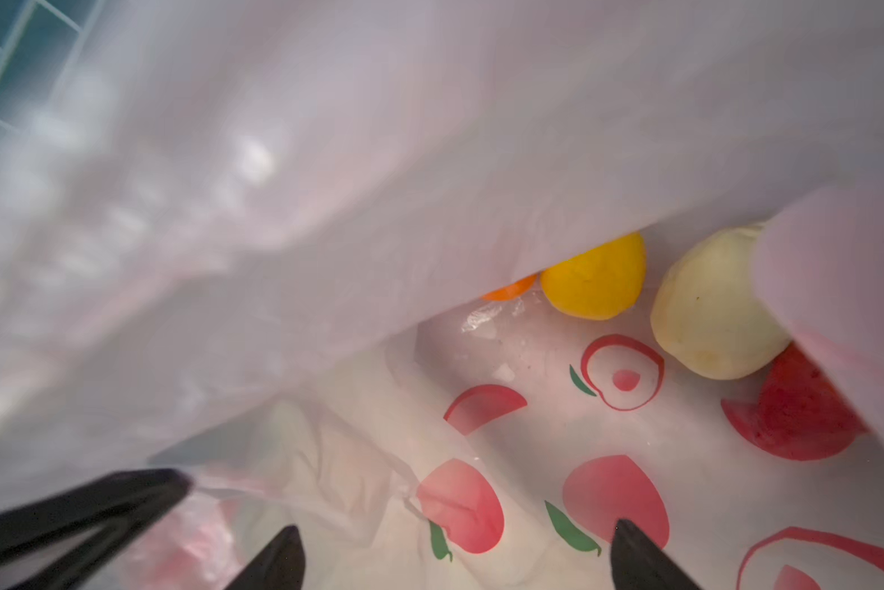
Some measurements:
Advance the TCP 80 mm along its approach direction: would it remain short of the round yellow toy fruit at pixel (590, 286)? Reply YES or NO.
YES
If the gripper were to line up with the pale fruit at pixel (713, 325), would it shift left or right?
Right
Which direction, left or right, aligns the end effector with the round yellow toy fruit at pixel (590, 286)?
Right
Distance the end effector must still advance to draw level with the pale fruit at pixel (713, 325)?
110 mm
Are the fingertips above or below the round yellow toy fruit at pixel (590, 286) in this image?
Below
